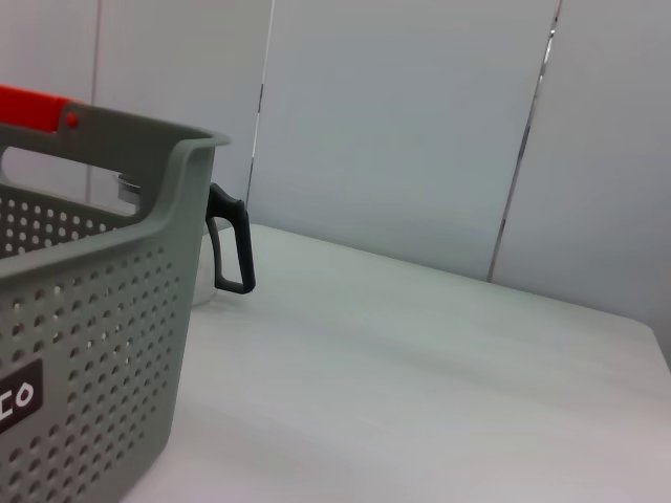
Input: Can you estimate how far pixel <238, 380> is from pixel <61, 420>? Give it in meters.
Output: 0.232m
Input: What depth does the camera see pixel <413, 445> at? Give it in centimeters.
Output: 44.6cm
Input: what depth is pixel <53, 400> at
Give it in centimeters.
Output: 25.5cm
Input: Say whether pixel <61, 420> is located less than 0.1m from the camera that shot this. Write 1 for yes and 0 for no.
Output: 0
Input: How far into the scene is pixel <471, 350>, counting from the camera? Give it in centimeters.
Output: 63.4cm
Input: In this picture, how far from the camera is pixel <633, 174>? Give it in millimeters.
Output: 826mm
